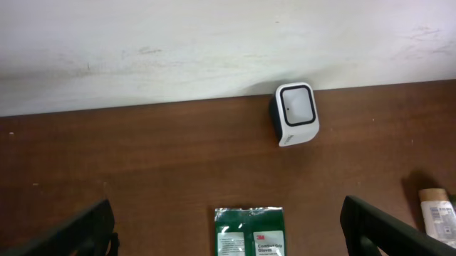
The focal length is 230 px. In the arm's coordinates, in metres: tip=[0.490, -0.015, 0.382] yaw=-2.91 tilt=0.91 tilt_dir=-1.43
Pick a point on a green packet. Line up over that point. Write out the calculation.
Green packet: pixel (249, 228)
Going straight down, the gripper lands at: (203, 233)
Offset right in the picture ≈ 0.089 m
Offset up in the picture ≈ 0.010 m
Picture right, in the arm's axes = (cos(yaw), sin(yaw)) = (cos(-2.91), sin(-2.91)) = (-0.973, -0.230)
Picture up, in the arm's axes = (-sin(yaw), cos(yaw)) = (0.230, -0.973)
Move = offset right · picture right + offset up · picture up = 0.089 · (-0.973, -0.230) + 0.010 · (0.230, -0.973) = (-0.084, -0.030) m
Target = tip + move = (0.490, -0.015) + (-0.084, -0.030) = (0.406, -0.045) m
Distance to move = √((-0.084)² + (-0.030)²) = 0.089 m
Already lined up (within 0.02 m)? 0.089 ≥ 0.02, so no
